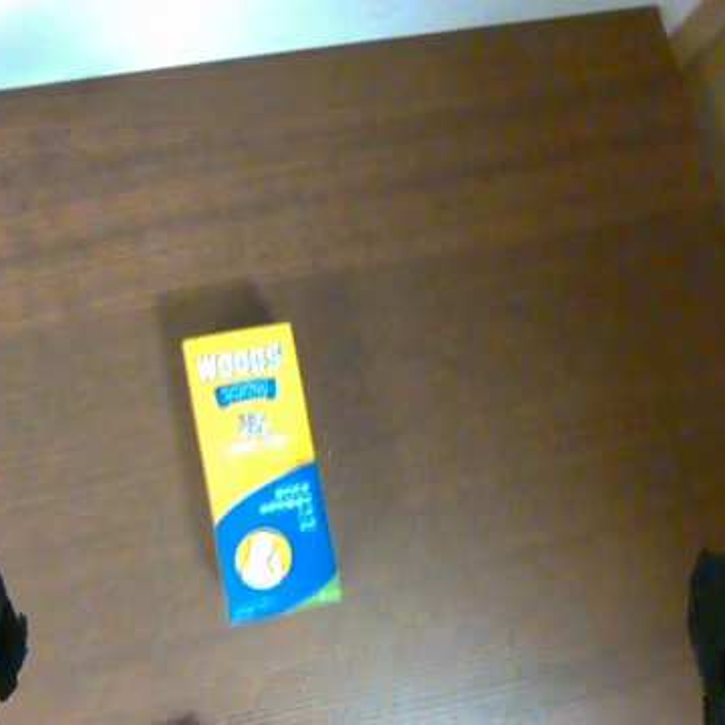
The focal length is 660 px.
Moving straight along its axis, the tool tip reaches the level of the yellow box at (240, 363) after 9.1 inches.
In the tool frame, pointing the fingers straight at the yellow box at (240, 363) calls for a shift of 1.7 inches left and 2.7 inches down.
